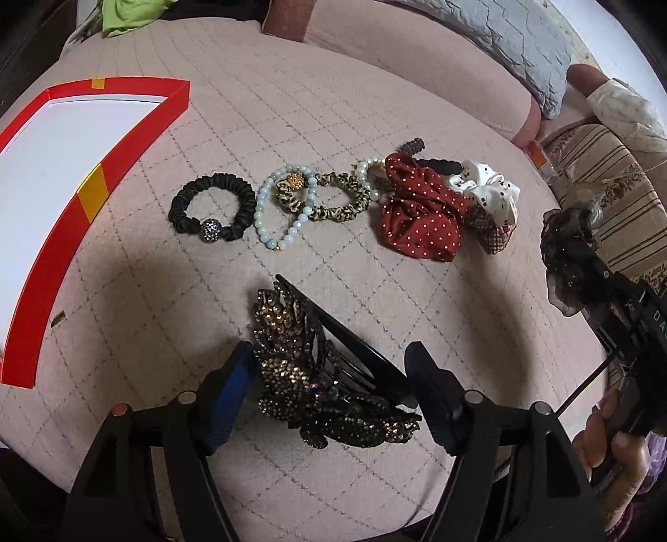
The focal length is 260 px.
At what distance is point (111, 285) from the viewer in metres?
0.104

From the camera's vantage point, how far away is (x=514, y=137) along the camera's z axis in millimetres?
518

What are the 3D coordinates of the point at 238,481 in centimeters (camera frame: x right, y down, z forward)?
(-4.7, 10.3, 9.3)

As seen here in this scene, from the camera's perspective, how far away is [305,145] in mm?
201

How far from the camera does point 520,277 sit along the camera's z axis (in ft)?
0.809

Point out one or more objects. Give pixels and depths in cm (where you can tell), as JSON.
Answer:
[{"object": "red box", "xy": [138, 138], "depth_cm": 12.4}, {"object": "pale bead bracelet", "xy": [267, 217]}, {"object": "pearl bracelet", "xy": [367, 166]}, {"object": "leopard scrunchie", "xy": [337, 195], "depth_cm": 18.9}, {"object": "red dotted scrunchie", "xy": [417, 217], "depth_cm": 17.1}, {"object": "brown rhinestone hair clip", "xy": [308, 375], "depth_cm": 9.9}]

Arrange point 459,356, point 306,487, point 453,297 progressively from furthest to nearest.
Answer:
point 453,297 → point 459,356 → point 306,487

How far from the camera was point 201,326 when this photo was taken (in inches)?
4.60

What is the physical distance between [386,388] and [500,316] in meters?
0.164

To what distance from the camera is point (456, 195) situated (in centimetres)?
18.8

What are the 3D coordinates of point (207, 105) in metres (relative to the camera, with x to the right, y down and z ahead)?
(-0.119, -0.167, 0.184)

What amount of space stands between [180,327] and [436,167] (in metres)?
0.244

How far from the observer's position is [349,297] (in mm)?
153

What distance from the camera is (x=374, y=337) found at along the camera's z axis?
147mm

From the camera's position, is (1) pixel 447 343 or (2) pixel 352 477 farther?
(1) pixel 447 343

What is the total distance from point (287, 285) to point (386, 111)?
0.294 m

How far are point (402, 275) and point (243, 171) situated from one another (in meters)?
0.137

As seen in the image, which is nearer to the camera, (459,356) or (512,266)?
(459,356)
